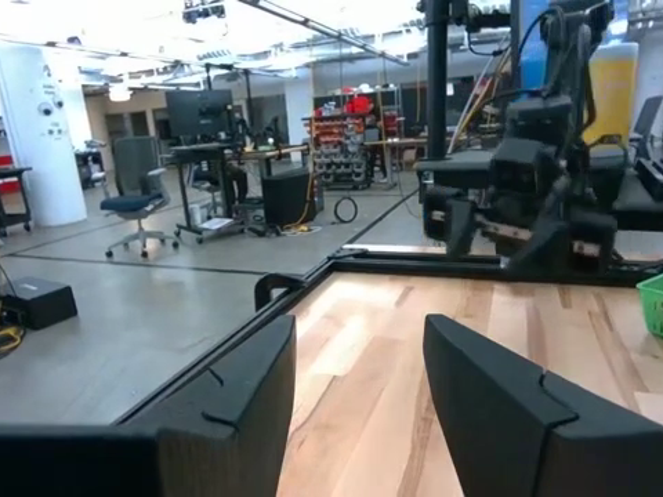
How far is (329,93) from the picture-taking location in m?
5.519

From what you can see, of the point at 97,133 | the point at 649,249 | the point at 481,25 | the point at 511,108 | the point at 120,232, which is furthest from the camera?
the point at 97,133

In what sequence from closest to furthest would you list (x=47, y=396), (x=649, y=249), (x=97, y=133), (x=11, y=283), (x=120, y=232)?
(x=649, y=249), (x=47, y=396), (x=11, y=283), (x=120, y=232), (x=97, y=133)

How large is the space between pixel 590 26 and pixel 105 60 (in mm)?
5938

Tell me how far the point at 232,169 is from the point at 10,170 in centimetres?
283.8

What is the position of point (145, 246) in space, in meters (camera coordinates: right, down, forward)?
(-1.833, -0.020, 4.370)

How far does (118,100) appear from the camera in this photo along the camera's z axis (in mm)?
5537

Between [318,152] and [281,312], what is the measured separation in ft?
16.419

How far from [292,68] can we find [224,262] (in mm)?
2792

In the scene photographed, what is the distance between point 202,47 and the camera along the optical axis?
17.411 ft

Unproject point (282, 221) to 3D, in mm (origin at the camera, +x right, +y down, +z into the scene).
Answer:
(-523, -285, 4768)

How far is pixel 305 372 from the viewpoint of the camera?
48.4 cm

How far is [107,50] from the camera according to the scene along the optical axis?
5.200 m

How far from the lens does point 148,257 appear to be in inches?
164.65

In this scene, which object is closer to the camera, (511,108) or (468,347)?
(468,347)

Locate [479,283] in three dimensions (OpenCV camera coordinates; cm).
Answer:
(23.1, 5.5, 69.9)

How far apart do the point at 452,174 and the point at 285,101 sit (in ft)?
15.905

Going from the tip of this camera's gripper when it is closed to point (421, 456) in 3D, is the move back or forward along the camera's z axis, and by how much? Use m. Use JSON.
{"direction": "forward", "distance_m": 0.241}

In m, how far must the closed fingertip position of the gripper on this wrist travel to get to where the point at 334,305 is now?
0.549

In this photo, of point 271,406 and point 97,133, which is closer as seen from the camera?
point 271,406

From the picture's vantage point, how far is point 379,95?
209.15 inches

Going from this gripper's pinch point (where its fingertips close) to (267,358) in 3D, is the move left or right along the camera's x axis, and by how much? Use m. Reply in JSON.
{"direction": "left", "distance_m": 0.019}

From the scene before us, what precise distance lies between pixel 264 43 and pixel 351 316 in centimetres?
538.7

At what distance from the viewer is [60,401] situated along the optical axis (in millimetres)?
1980

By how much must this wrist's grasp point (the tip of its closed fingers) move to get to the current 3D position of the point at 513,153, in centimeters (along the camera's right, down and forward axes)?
(16.9, -11.2, 33.0)

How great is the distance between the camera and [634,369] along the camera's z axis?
0.445 m
